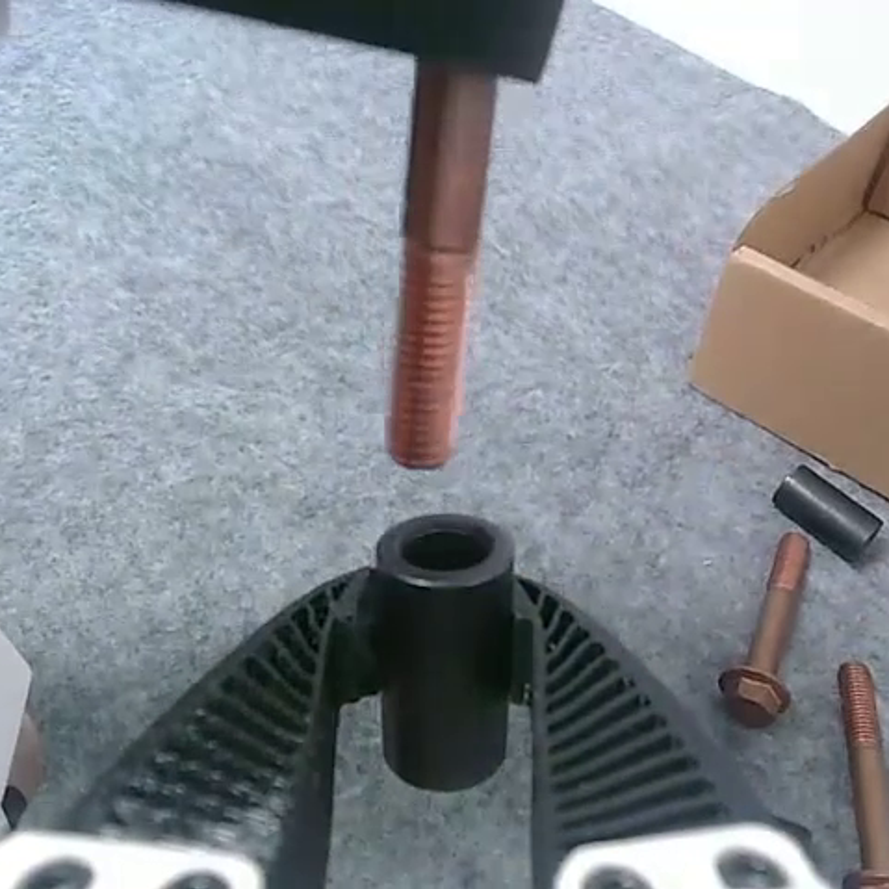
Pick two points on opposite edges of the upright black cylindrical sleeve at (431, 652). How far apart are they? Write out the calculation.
Actual size ≈ 1.9 cm
Edges: (377, 652), (509, 652)
Size in the image = 509 - 377 = 132 px
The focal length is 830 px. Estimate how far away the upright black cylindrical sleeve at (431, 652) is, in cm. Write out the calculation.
Distance from the camera = focal length · actual size / size in the image = 830 · 1.9 / 132 = 11.9 cm
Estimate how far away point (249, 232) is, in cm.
39.3
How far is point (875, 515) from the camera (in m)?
0.292
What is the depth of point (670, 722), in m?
0.093
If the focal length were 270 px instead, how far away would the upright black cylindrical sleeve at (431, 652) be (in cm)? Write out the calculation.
Distance from the camera = focal length · actual size / size in the image = 270 · 1.9 / 132 = 3.9 cm
